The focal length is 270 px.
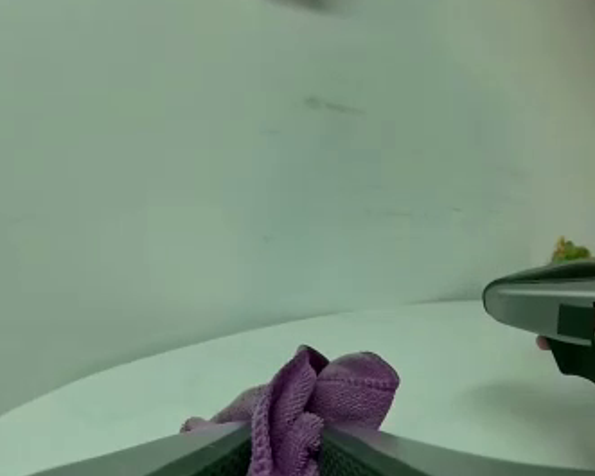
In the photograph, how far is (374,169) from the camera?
42.0 cm

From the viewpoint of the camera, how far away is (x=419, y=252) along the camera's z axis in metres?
0.471

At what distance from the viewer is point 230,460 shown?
65 millimetres

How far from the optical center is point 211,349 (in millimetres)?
319

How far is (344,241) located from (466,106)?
1.157ft

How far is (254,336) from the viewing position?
0.356 meters

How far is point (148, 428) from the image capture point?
184 millimetres

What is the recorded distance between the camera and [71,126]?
285 millimetres

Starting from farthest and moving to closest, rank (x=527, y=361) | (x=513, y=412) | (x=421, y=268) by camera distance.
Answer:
(x=421, y=268)
(x=527, y=361)
(x=513, y=412)

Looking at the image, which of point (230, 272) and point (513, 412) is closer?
point (513, 412)

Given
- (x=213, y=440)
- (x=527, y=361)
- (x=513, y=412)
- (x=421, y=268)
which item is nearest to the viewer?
(x=213, y=440)

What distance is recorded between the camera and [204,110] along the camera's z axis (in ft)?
1.099

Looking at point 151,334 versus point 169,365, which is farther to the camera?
point 151,334

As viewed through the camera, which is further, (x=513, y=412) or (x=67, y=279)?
(x=67, y=279)

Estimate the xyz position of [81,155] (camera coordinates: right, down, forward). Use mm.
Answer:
(-274, -118, 295)

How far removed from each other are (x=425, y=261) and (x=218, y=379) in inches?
15.93

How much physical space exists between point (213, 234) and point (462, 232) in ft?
1.507

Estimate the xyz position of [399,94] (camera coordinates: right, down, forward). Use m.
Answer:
(0.162, -0.234, 0.413)

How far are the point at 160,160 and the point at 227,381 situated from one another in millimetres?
284

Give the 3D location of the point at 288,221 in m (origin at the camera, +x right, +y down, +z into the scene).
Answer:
(-0.013, -0.023, 0.391)

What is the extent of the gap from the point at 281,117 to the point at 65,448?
1.456 feet

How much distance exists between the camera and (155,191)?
33.1cm

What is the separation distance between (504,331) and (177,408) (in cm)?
49.3
